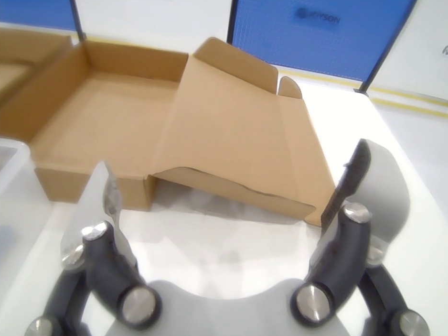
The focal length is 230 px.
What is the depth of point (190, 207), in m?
0.300
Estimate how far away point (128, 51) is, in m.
0.460
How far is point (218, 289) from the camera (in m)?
0.240
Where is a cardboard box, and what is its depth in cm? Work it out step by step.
Pixel: (207, 121)
Edge pixels: (0, 108), (316, 135)
Size in the image = √((316 − 0)² + (135 − 108)²) = 317 px
Real size ≈ 49.3 cm
Distance from the camera = focal length × real size / size in the image = 230 × 49.3 / 317 = 35.8 cm
